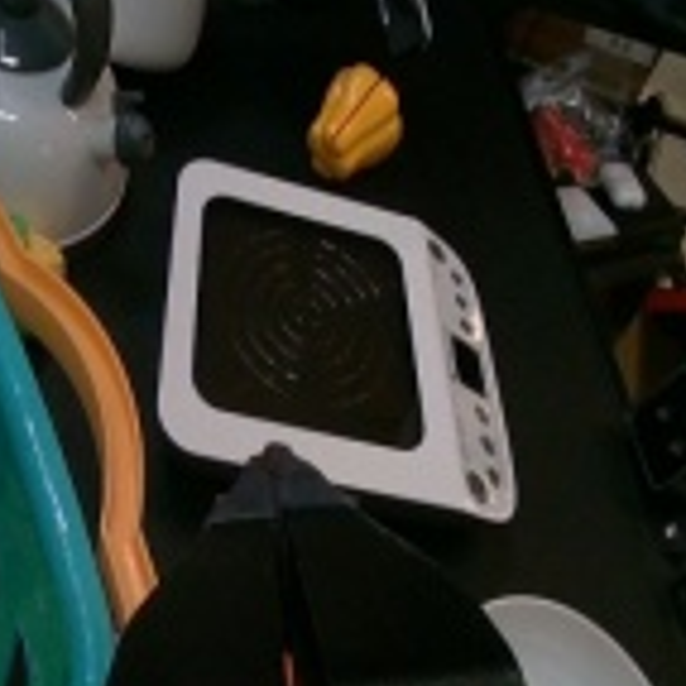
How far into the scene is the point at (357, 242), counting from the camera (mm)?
About 413 millimeters.
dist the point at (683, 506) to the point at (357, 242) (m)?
About 0.208 meters apart.
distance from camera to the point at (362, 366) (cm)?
Depth: 36.7 centimeters.
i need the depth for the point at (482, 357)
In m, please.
0.413 meters, roughly.
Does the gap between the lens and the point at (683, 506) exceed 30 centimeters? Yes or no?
Yes
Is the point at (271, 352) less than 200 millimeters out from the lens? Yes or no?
No
